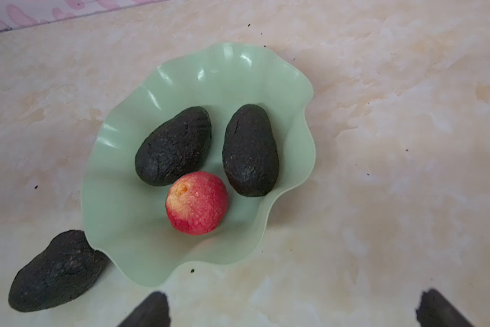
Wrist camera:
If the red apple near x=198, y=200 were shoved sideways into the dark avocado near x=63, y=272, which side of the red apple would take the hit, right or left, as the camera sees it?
Left.
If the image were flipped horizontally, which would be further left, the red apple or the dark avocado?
The red apple.
